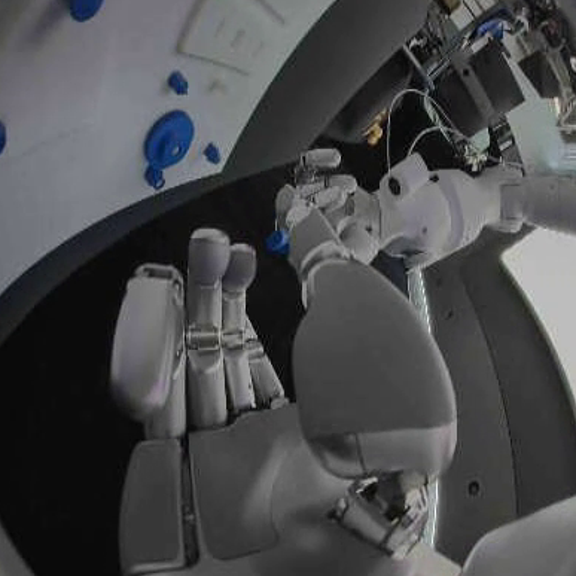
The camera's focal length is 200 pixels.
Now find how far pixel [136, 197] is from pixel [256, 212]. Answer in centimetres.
88.3 centimetres.
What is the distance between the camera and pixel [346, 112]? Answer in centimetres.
112.7 centimetres.
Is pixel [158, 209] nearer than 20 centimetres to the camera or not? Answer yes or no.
No.
